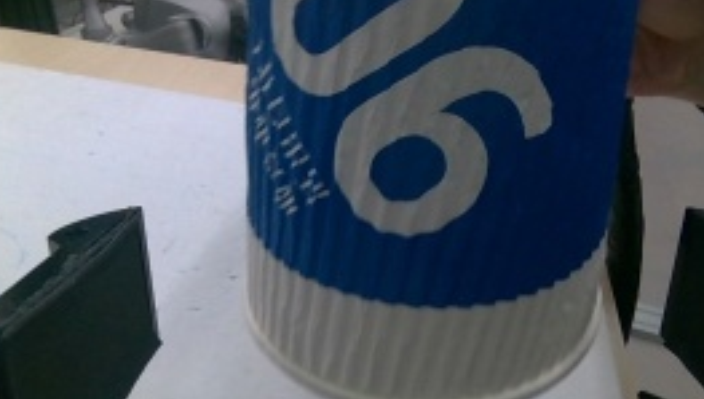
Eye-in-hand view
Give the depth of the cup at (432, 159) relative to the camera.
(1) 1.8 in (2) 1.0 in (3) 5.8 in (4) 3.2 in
(4)
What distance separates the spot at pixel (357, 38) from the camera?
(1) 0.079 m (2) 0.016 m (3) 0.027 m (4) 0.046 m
(1)
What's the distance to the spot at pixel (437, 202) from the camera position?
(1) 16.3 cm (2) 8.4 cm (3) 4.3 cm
(2)
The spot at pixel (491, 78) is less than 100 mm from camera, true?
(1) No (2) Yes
(2)
